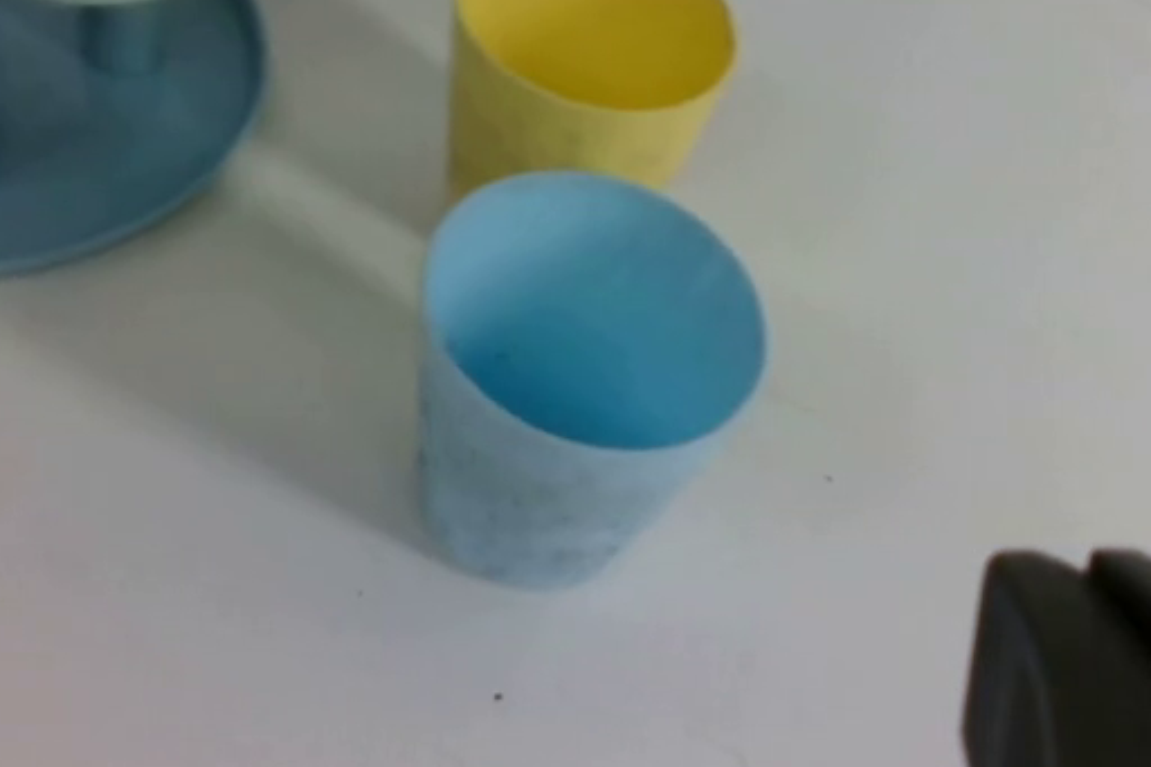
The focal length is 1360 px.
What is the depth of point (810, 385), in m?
0.411
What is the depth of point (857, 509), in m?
0.387
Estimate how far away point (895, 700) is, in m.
0.354
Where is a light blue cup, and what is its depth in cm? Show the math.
Position in the image: (592, 318)
Opposite edges: (593, 176), (593, 572)
Size in the image = 572 - 176 = 396 px
Physical size ~ 9.6 cm
Depth = focal length * physical size / size in the image = 1360 * 9.6 / 396 = 33.0 cm
